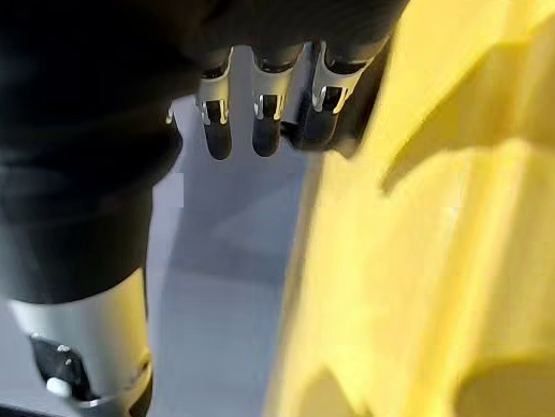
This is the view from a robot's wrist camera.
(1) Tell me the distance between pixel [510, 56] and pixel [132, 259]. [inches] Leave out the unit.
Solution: 5.0
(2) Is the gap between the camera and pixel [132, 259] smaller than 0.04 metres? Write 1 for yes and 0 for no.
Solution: 0
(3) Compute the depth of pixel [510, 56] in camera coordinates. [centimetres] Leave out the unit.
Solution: 10.9
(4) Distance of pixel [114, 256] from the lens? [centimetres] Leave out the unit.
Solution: 6.9
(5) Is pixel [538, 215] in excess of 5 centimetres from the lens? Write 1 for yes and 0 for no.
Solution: 1
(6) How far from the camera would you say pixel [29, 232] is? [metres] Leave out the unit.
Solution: 0.058
